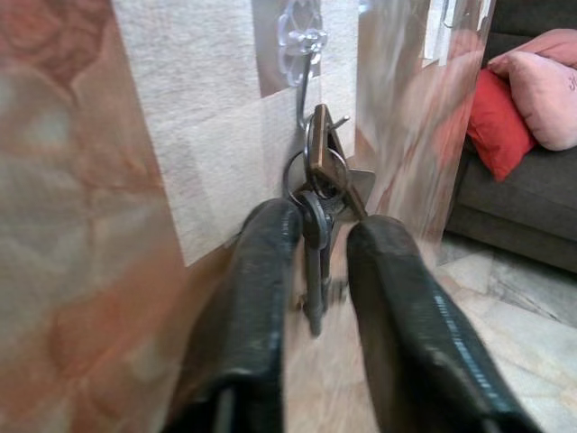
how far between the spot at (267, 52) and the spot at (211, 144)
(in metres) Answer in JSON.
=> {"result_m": 0.029}
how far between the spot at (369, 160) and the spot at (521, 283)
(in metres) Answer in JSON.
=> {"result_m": 1.345}
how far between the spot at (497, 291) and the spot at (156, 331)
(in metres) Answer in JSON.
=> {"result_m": 1.377}
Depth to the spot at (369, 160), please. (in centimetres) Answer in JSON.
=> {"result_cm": 18.3}
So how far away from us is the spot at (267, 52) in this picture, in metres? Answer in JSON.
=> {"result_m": 0.094}
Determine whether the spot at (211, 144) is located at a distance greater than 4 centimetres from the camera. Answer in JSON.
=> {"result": true}
